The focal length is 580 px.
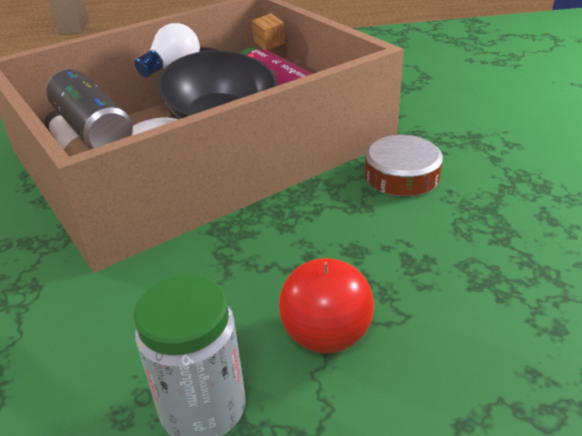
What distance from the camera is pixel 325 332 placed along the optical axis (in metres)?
0.436

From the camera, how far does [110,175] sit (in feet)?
1.721

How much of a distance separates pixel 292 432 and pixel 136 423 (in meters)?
0.115

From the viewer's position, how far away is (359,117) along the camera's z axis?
679 mm

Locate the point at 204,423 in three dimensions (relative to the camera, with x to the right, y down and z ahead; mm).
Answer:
(-59, 140, 398)

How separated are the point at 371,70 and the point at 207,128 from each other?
0.691 ft

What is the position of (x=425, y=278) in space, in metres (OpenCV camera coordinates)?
(0.125, 0.056, 0.540)

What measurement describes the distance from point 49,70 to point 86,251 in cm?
30.2

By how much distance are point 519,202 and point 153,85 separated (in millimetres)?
511

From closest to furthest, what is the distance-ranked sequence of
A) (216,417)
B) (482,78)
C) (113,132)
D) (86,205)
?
(216,417)
(86,205)
(113,132)
(482,78)

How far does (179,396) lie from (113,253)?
0.229 m

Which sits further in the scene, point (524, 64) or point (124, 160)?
point (524, 64)

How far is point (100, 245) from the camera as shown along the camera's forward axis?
554 millimetres

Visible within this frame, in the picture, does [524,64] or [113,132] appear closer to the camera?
[113,132]

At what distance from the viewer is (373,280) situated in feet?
1.775

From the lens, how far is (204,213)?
2.006 ft

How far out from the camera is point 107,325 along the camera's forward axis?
511 millimetres

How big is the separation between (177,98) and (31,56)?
203mm

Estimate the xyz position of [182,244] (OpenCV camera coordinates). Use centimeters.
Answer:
(-11.1, 2.7, 59.4)

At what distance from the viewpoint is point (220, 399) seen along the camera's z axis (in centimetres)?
39.2

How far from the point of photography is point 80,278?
22.06 inches

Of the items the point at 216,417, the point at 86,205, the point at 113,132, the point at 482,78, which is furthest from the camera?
the point at 482,78
